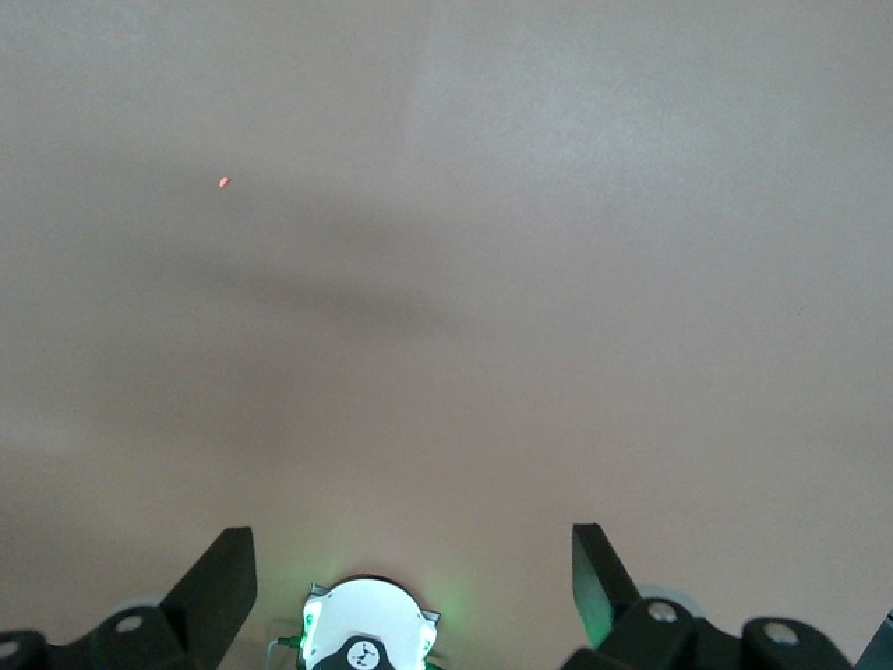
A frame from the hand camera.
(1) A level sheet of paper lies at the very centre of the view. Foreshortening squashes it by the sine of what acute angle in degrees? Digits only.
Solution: 71
